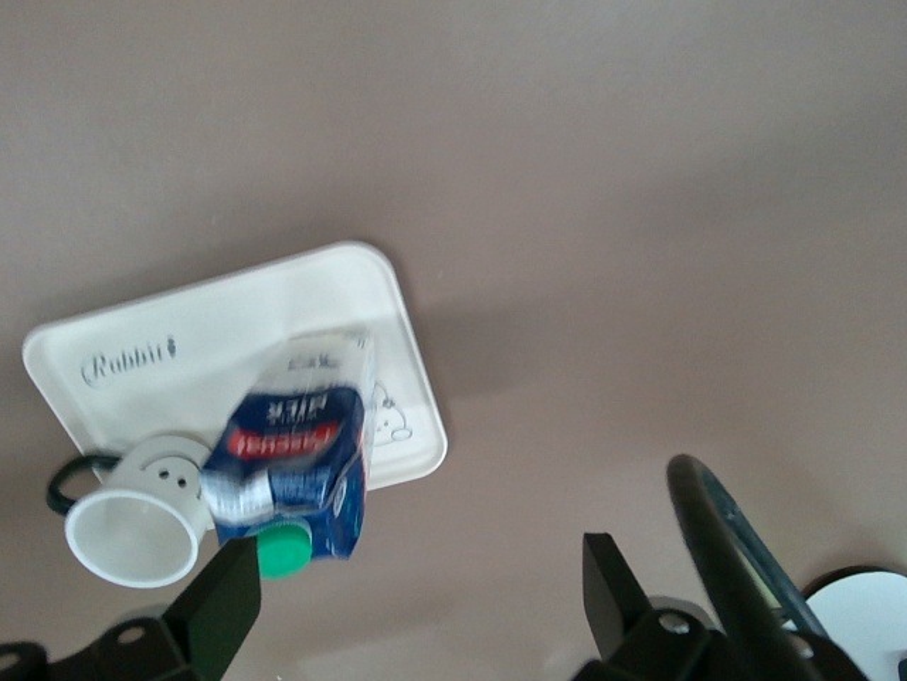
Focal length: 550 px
Question: Forward distance along the gripper's pointing direction, fingertips to the cup @ (133, 531)?
Answer: 0.281 m.

Question: Right or left: which way to slide the gripper toward the cup @ (133, 531)?
Answer: Left.

